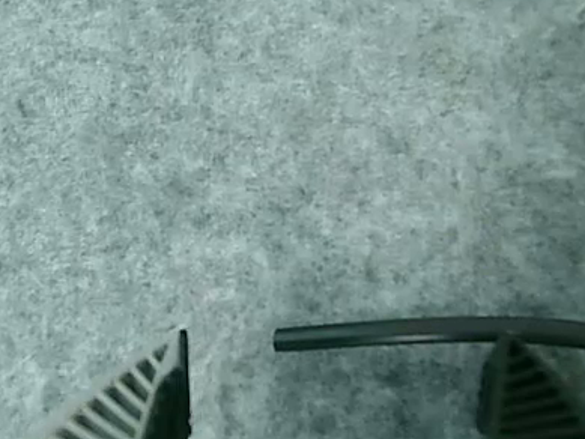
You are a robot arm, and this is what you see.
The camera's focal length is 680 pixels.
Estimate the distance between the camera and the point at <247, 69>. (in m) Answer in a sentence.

The point at <247, 69> is at a depth of 0.174 m.

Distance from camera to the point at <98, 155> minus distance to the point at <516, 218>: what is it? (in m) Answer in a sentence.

The distance from the camera to the point at <98, 155> minus the distance to the point at <516, 218> comes out to 0.025 m.

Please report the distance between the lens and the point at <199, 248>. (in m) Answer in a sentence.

The point at <199, 248> lies at roughly 0.164 m from the camera.

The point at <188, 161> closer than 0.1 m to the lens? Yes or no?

no

